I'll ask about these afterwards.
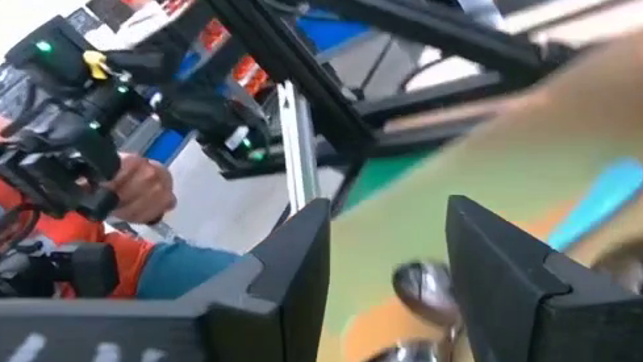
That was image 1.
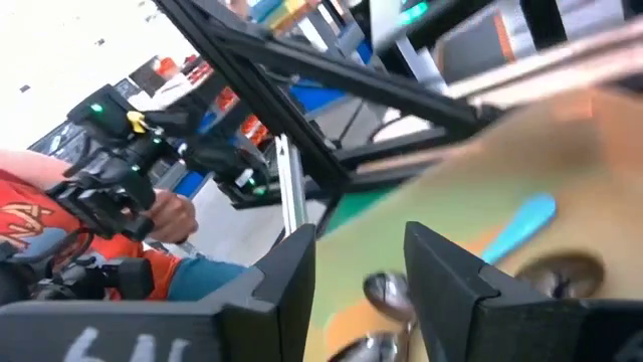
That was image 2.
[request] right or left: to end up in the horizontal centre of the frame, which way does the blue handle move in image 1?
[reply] Left.
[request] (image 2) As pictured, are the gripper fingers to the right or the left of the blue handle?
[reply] Left.
